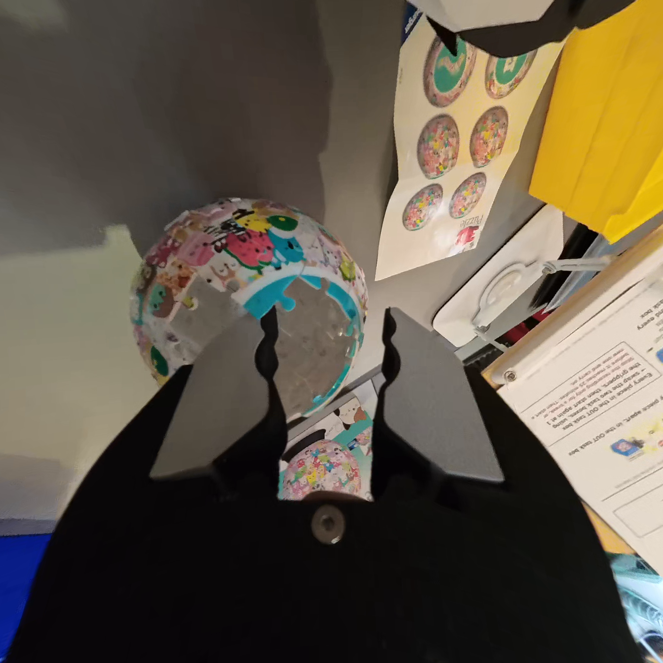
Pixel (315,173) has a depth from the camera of 20.0 centimeters.
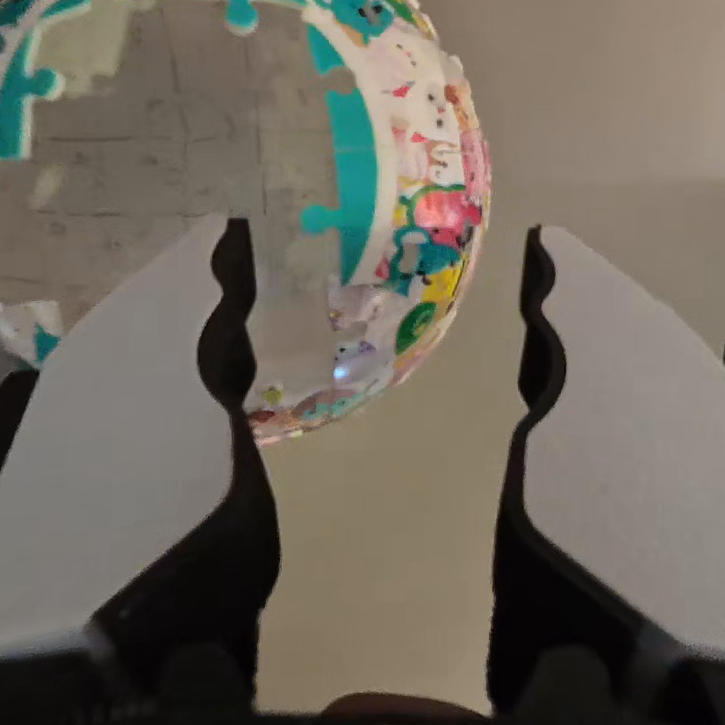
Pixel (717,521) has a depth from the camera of 7.3 centimeters.
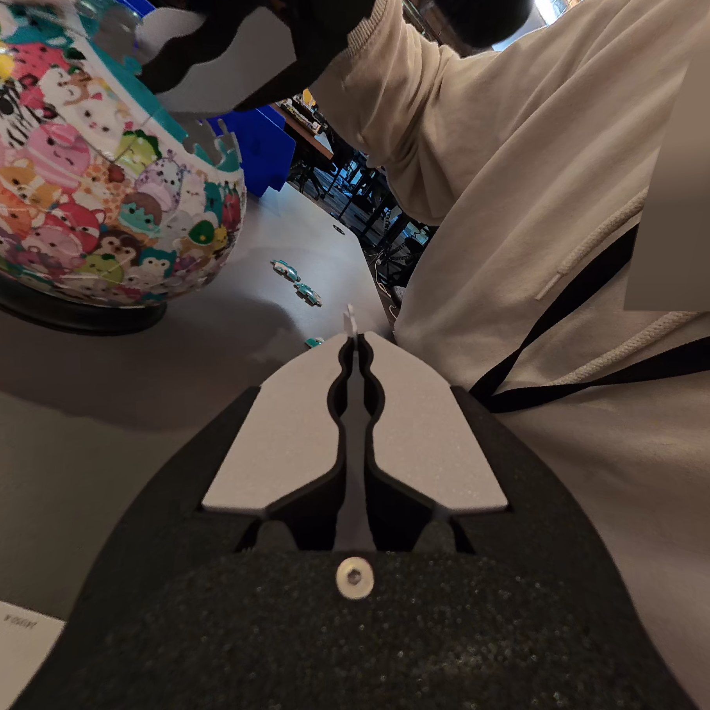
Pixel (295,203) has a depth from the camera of 64.3 centimeters.
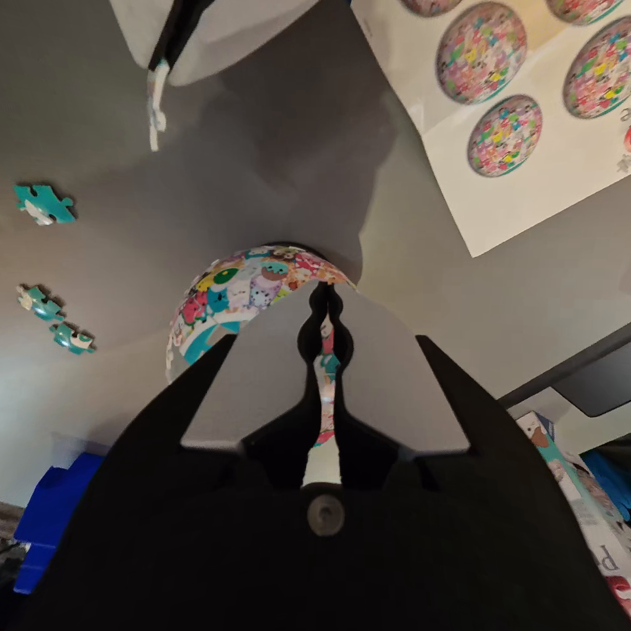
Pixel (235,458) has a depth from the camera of 6.3 centimeters.
